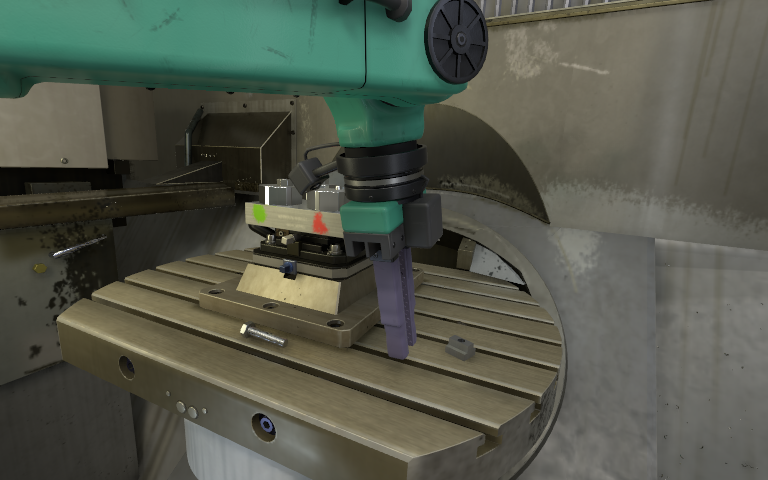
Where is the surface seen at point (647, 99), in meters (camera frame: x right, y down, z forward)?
(0.449, -0.240, 0.603)

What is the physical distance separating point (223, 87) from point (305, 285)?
32.8 cm

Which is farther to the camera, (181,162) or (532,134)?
(181,162)

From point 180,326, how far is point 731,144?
33.77 inches

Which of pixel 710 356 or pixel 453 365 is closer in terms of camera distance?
pixel 453 365

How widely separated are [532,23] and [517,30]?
0.027 metres

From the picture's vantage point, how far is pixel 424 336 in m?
0.443

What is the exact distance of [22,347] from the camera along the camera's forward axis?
61.2cm

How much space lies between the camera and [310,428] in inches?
11.26

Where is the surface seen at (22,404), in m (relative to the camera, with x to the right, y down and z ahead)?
(-0.644, 0.293, 0.630)

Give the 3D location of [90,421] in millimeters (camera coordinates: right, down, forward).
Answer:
(-608, 376, 732)

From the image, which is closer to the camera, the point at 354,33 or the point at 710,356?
the point at 354,33

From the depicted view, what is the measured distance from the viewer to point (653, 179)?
61.7 centimetres

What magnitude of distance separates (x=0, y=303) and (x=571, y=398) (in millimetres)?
918

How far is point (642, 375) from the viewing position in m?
0.517

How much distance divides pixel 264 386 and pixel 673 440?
0.601 meters

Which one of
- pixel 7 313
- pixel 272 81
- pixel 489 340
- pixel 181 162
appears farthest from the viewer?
pixel 181 162

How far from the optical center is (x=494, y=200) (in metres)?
0.778

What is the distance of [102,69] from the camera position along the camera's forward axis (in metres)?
0.115

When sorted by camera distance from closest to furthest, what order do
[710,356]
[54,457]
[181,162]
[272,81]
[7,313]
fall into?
[272,81] < [710,356] < [7,313] < [54,457] < [181,162]

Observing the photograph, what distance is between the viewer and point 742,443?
500 mm

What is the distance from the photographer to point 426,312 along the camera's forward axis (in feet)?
1.663

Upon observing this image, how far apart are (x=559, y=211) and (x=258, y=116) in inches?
31.20
